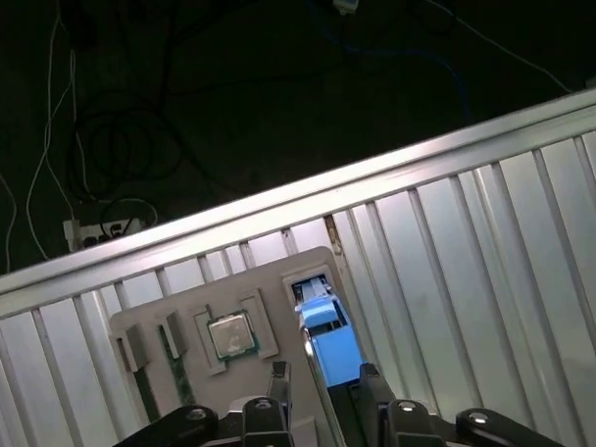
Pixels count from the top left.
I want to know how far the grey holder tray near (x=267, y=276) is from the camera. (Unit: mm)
The depth is 341 mm.
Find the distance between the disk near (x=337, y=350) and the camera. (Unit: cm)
Maybe 18.9 cm.
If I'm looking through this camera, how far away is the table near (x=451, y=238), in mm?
It's about 352 mm away.
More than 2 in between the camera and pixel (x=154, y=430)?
Yes.
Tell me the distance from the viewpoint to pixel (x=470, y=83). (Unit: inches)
Somewhere near 47.5 in.
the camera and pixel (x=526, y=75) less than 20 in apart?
No.
